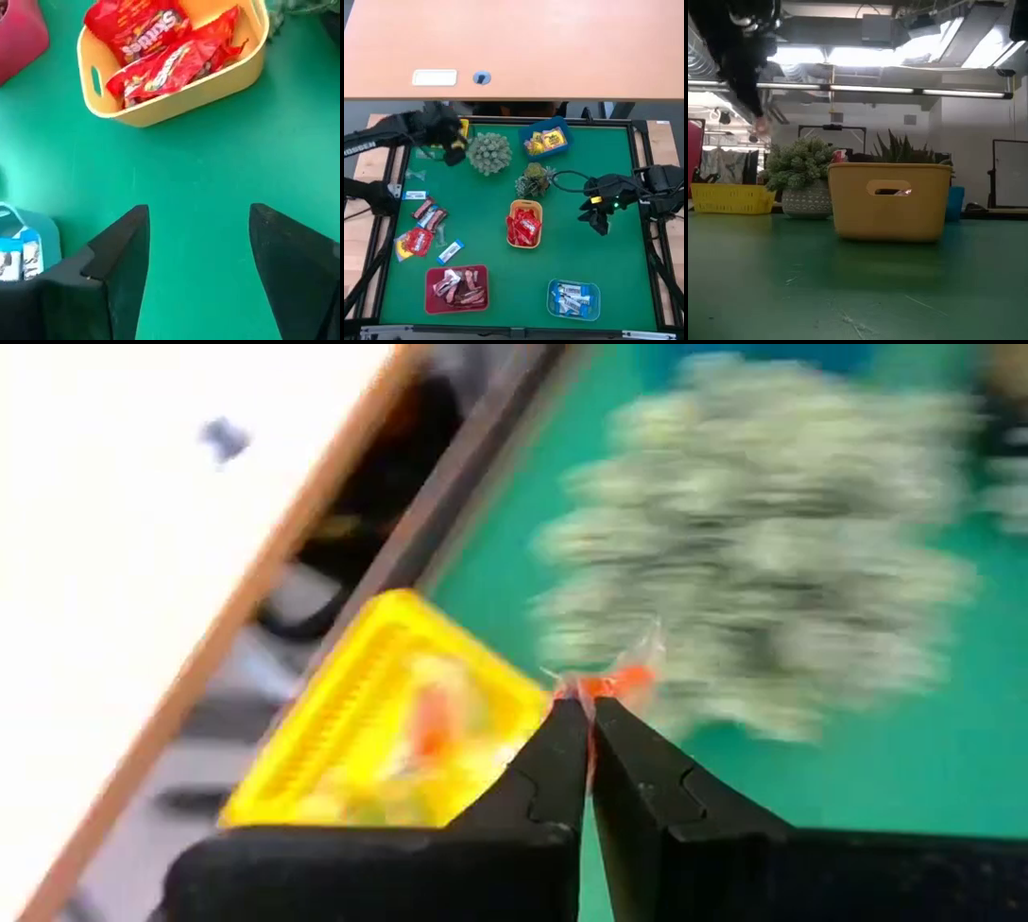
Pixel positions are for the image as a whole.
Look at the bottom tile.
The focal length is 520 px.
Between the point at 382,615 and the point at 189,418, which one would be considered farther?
the point at 189,418

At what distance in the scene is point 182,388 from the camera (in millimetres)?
430

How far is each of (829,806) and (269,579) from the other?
38.0 centimetres

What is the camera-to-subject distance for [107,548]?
1.314ft

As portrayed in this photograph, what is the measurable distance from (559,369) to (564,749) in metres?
0.345

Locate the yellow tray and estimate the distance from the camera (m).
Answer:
(386, 746), 0.311 m

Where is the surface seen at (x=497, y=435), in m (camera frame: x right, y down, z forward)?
(-0.014, -0.136, 0.349)

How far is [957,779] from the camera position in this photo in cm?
24.1

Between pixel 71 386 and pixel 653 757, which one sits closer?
pixel 653 757

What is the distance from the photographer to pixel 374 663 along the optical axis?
29.7cm

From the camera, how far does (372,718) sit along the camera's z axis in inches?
12.28

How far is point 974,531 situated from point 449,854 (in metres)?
0.338

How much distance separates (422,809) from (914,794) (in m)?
0.249

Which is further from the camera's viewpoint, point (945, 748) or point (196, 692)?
point (196, 692)

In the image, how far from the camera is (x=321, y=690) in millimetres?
279

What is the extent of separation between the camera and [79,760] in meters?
0.352

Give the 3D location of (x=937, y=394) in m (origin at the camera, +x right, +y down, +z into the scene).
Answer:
(0.228, -0.133, 0.280)

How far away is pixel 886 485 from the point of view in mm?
200
